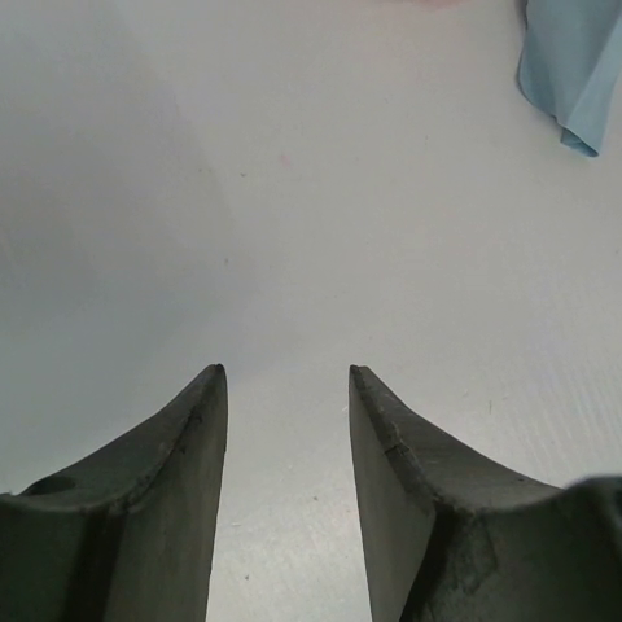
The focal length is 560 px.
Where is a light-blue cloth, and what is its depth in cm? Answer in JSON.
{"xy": [582, 31], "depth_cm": 23.3}
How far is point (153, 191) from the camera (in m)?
0.198
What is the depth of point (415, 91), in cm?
23.0
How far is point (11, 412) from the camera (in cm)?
18.3
